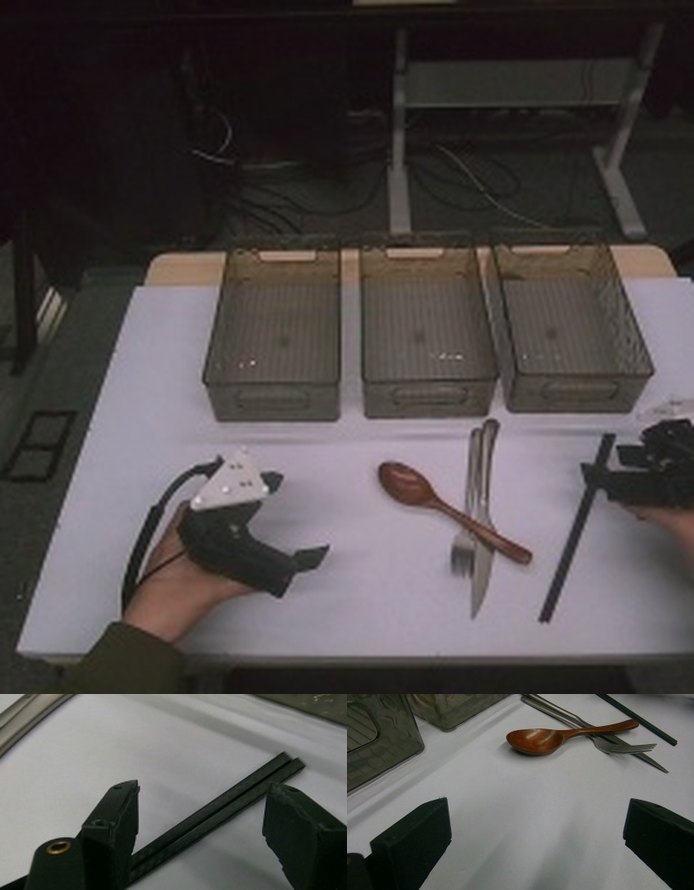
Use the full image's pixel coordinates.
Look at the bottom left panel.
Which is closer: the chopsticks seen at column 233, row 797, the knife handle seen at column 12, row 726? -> the chopsticks
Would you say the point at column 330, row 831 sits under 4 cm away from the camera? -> no
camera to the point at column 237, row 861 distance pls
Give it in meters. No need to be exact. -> 0.12 m
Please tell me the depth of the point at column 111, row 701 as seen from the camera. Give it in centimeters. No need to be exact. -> 16 cm
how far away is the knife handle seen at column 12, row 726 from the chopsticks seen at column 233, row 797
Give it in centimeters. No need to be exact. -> 14 cm
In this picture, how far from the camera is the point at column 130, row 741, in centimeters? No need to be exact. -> 15 cm
